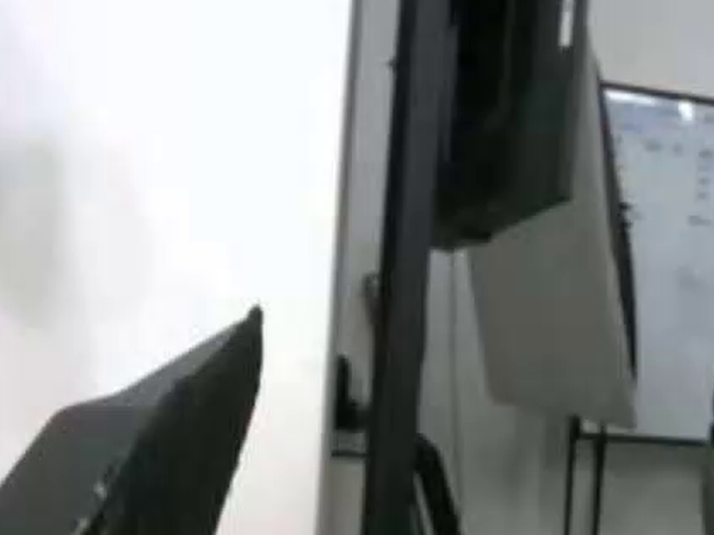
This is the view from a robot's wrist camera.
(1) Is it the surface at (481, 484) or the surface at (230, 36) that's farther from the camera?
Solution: surface at (481, 484)
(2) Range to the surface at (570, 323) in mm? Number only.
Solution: 2044
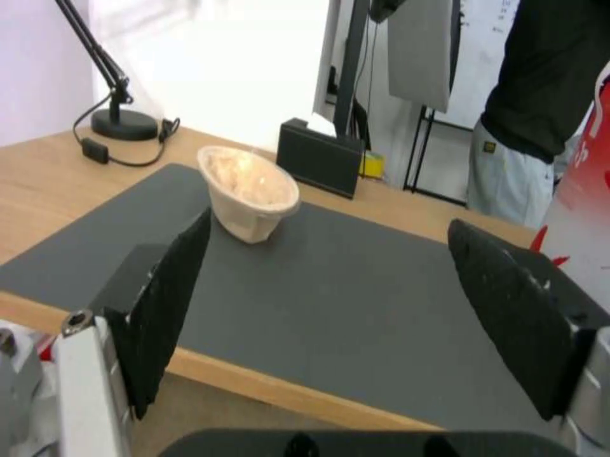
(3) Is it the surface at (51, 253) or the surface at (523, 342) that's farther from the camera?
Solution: surface at (51, 253)
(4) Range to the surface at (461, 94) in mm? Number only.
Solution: 2666
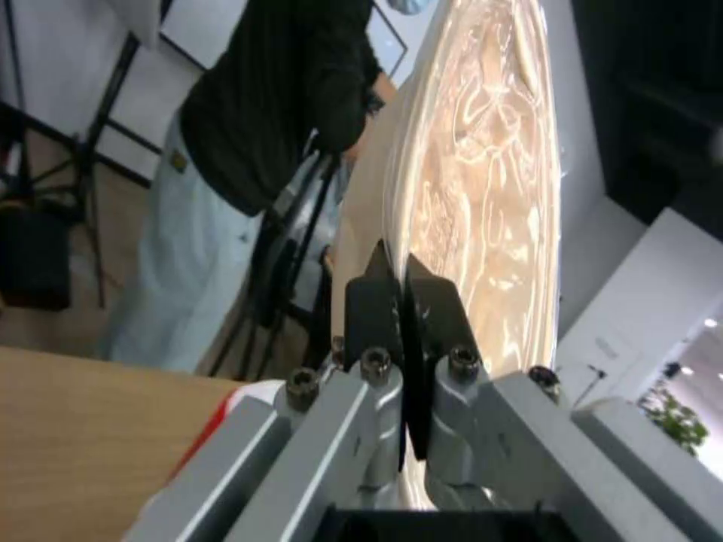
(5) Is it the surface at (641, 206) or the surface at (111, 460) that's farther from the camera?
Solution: surface at (641, 206)
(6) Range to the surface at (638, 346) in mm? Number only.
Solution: 3883
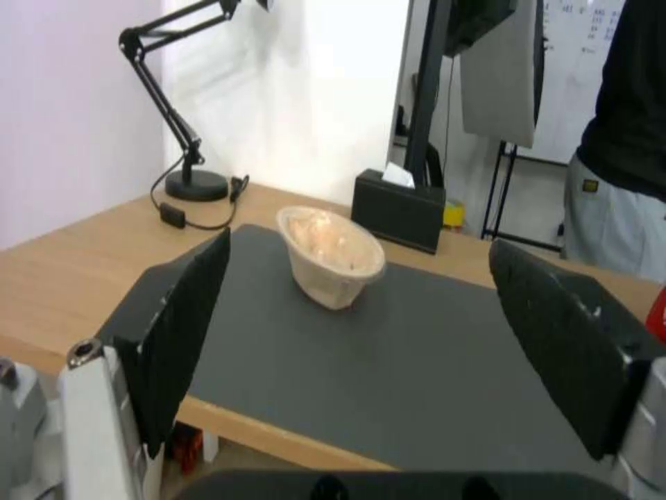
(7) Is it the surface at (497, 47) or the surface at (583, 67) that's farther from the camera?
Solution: surface at (583, 67)
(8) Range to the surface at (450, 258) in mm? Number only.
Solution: 730
